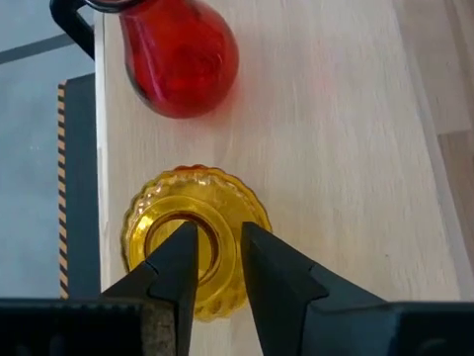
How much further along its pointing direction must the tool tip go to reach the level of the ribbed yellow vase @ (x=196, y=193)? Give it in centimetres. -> 1 cm
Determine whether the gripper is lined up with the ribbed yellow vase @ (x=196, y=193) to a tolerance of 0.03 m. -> yes
